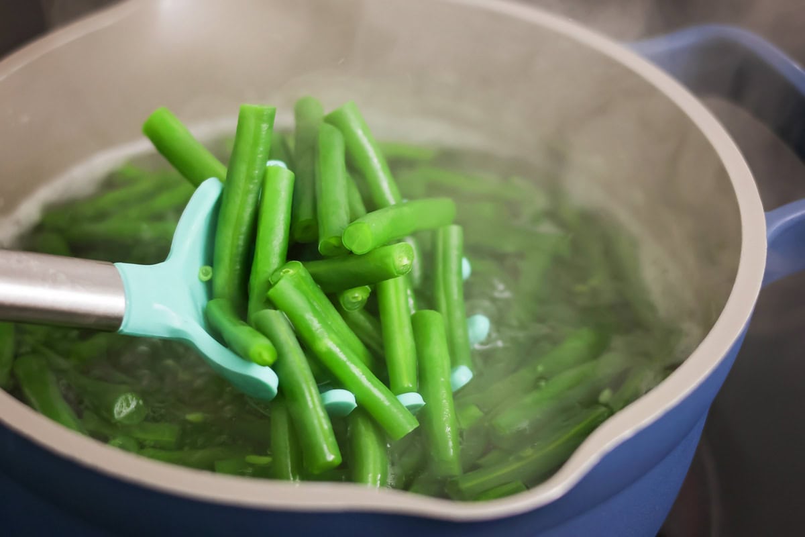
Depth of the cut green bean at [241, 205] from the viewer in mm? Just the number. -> 377
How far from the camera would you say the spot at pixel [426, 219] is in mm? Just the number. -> 397
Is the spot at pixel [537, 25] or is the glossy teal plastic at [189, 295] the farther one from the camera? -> spot at pixel [537, 25]
